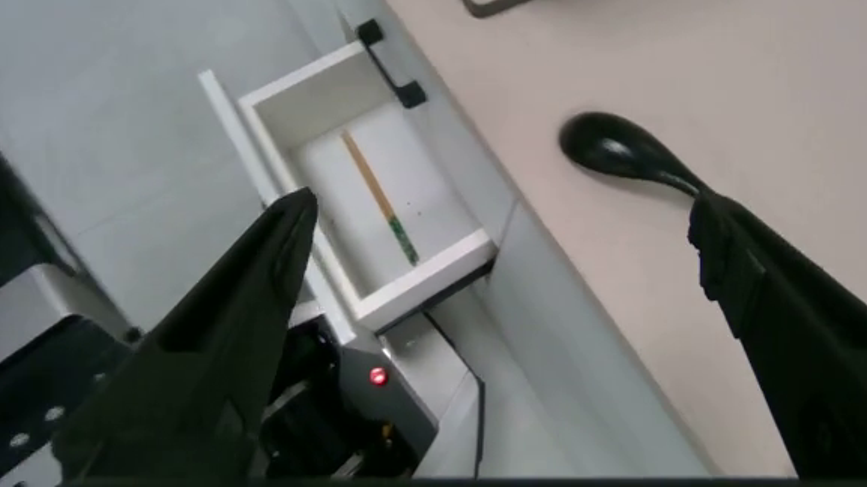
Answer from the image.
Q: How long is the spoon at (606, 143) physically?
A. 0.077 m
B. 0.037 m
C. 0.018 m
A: A.
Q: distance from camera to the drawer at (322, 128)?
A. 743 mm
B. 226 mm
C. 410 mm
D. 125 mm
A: A.
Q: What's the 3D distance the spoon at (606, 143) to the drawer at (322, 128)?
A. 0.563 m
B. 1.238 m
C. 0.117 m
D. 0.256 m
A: A.
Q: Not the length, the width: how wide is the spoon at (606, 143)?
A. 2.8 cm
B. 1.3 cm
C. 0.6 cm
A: A.
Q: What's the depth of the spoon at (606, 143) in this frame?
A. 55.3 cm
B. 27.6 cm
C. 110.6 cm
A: B.
